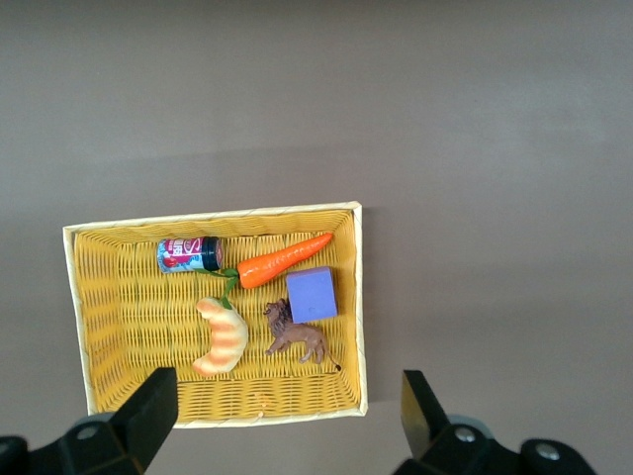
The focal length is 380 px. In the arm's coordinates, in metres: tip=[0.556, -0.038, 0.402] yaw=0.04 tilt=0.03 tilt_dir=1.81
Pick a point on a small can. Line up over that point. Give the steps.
Small can: at (199, 252)
Spot straight below the gripper: (310, 258)
Gap right in the image ≈ -0.149 m
Gap up in the image ≈ 0.014 m
Image right, in the arm's axes = (cos(yaw), sin(yaw)) = (cos(0.04), sin(0.04)) = (0.999, 0.040)
Image up, in the arm's axes = (-sin(yaw), cos(yaw)) = (-0.040, 0.999)
Move = gap right × image right + gap up × image up = -0.149 × (0.999, 0.040) + 0.014 × (-0.040, 0.999) = (-0.149, 0.008) m
New position = tip + move = (0.556, -0.038) + (-0.149, 0.008) = (0.407, -0.030) m
Length of the move = √((-0.149)² + 0.008²) = 0.149 m
Lined up before moving (within 0.02 m)? 0.149 ≥ 0.02, so no
